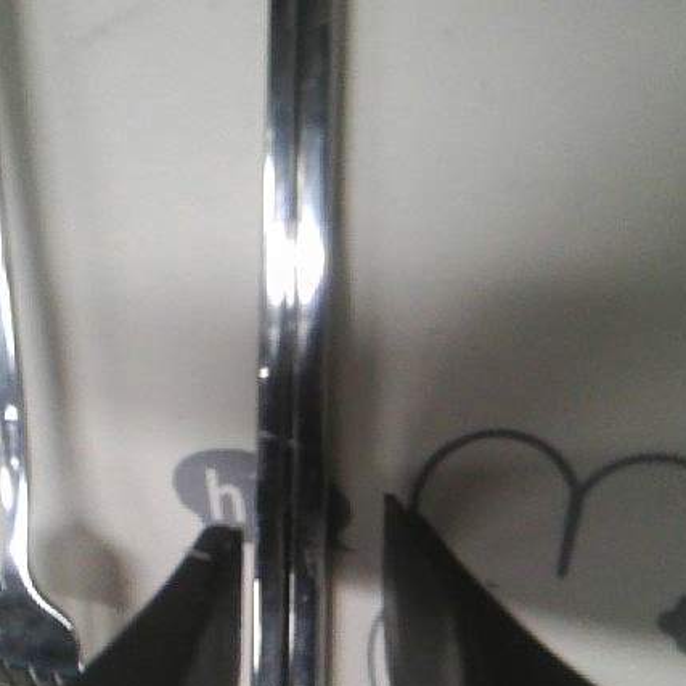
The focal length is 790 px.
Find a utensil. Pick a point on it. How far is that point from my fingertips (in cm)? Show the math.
Where the fingertips would meet: pixel (322, 584), depth ≈ 11.7 cm
Utensil: pixel (291, 625), depth ≈ 14.1 cm
Ahead = object depth - fingertip depth = 14.1 - 11.7 = 2.4 cm
Right of the fingertips ≈ -0.5 cm
Down from the fingertips ≈ 1.4 cm
Total distance = √(ahead² + right² + down²) = √(2.4² + (-0.5)² + 1.4²) = 2.8 cm
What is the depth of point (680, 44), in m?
0.096
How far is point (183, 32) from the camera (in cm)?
11.2
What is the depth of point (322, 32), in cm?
10.6
